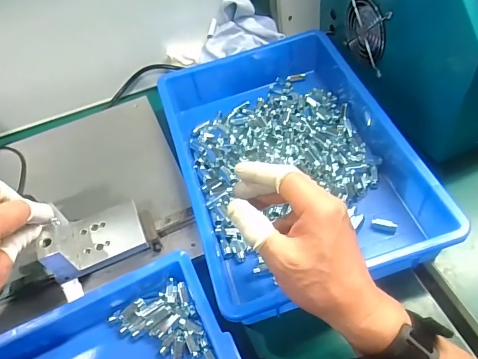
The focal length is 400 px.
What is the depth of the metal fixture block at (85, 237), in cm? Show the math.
Endpoints: (38, 261), (143, 226)
Physical size ≈ 10.8 cm
Size in the image = √((143 − 38)² + (261 − 226)²) = 111 px
Distance from the camera = focal length × physical size ÷ size in the image = 400 × 10.8 ÷ 111 = 38.9 cm
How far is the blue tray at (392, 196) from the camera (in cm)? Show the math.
Endpoints: (216, 299), (470, 222)
Physical size ≈ 31.5 cm
Size in the image = √((470 − 216)² + (299 − 222)²) = 265 px
Distance from the camera = focal length × physical size ÷ size in the image = 400 × 31.5 ÷ 265 = 47.5 cm
